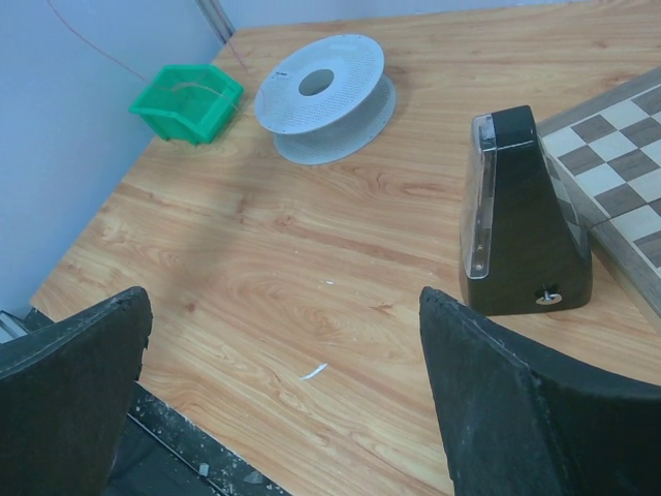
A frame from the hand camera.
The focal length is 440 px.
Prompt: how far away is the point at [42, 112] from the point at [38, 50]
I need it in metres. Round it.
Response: Around 0.10 metres, point to point.

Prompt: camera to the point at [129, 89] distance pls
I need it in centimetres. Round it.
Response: It's about 83 centimetres away.

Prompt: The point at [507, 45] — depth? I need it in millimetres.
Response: About 619 millimetres from the camera.

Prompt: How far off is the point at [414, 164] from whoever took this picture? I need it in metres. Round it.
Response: It's about 0.57 metres away.

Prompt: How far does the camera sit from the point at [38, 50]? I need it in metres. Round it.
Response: Roughly 0.69 metres.

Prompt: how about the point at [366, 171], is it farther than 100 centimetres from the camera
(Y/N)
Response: N

